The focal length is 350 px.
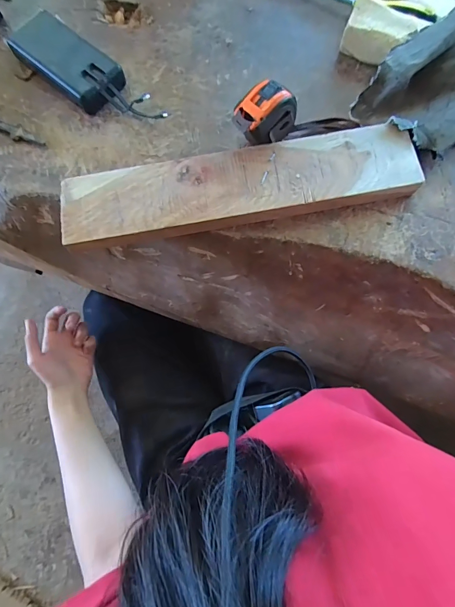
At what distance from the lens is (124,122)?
0.43 meters

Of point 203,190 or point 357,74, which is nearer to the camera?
point 203,190

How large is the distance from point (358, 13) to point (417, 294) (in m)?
0.34

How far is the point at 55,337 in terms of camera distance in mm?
496

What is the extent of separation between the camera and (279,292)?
433 mm

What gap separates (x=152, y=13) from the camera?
18.62 inches

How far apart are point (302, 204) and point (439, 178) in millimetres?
173

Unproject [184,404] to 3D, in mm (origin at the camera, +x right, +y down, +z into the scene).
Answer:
(-65, 151, 520)

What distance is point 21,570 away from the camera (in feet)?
3.12

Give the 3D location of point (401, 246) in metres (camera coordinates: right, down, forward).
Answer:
(0.196, -0.064, 0.391)

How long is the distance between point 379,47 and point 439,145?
144 millimetres

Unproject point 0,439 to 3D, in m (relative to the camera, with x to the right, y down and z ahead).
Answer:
(-0.665, 0.399, 1.019)

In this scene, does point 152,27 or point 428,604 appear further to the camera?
point 152,27

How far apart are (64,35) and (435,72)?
1.469 feet

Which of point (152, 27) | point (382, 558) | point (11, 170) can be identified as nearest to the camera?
point (382, 558)

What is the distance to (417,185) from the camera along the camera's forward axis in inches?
15.09

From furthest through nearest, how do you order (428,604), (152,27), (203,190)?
(152,27) > (203,190) > (428,604)

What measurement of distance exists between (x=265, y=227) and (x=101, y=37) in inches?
13.58

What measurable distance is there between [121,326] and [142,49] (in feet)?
1.25

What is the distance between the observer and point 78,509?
0.39 metres

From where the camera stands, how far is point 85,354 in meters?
0.51

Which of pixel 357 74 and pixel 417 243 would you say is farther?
pixel 357 74

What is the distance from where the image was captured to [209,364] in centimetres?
54.3
